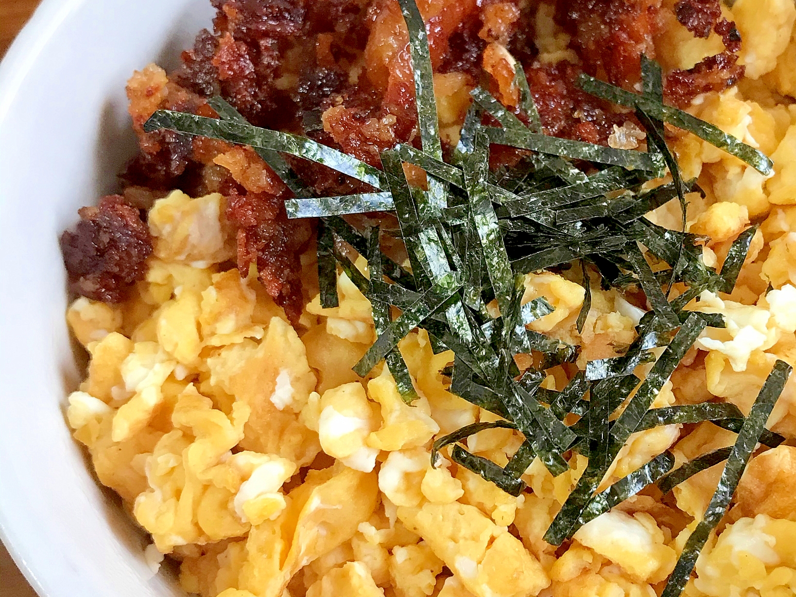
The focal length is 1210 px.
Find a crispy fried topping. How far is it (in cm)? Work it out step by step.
Location: (106, 250)
Edges: (92, 298), (120, 195)
Apparent size = √((120 - 92)² + (298 - 195)²) = 107 px
Actual size ≈ 1.4 cm
Distance = focal length · actual size / apparent size = 1210 · 1.4 / 107 = 15.8 cm
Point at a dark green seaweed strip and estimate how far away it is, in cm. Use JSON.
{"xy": [708, 514], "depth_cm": 14.9}
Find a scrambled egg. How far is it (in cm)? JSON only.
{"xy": [474, 551], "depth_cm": 14.9}
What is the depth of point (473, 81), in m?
0.166
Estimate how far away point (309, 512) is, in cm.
15.1
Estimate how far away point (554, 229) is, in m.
0.160
